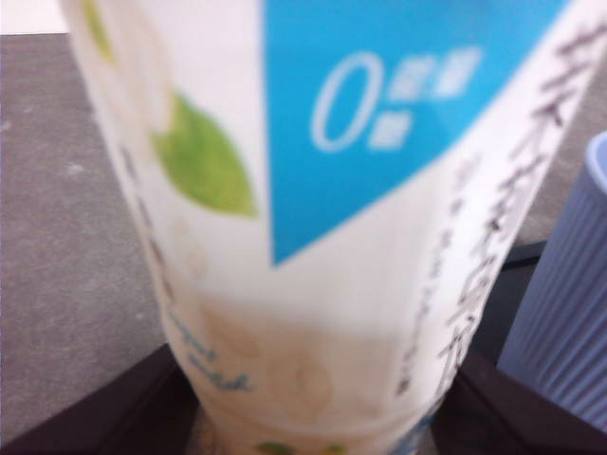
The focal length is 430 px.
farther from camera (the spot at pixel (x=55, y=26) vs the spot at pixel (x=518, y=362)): spot at pixel (x=55, y=26)
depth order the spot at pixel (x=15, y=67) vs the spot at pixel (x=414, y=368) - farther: spot at pixel (x=15, y=67)
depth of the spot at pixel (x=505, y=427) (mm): 72
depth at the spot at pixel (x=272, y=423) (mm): 75
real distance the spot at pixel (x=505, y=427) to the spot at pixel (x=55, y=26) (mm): 536
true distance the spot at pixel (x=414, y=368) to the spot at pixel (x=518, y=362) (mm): 126
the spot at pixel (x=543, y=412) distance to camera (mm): 74
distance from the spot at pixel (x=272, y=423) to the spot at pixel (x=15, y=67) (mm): 482
